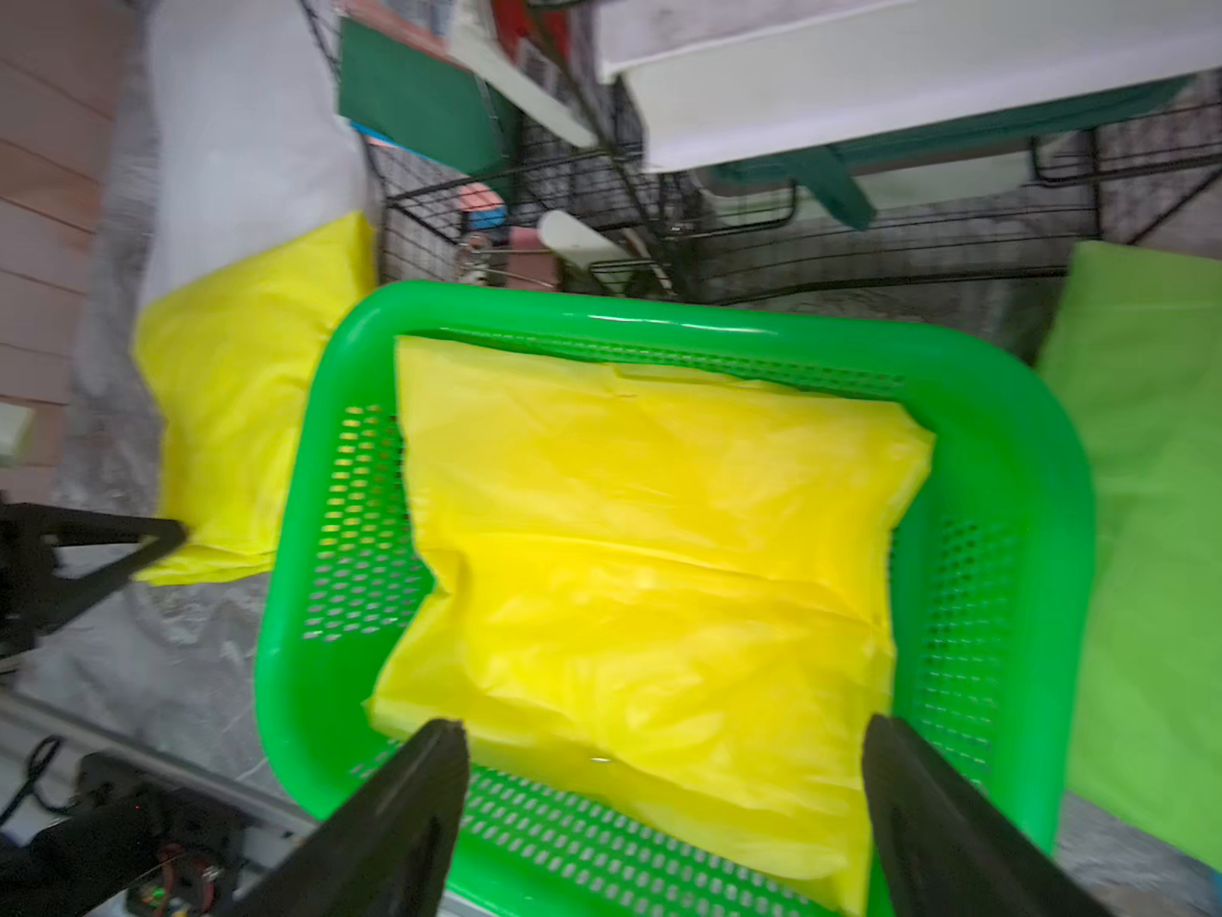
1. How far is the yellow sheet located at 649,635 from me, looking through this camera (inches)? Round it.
~10 in
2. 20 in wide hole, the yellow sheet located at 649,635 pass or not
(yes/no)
yes
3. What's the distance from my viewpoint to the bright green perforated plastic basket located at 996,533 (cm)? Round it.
~21 cm
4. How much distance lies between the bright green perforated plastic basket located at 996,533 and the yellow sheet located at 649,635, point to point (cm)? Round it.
~17 cm
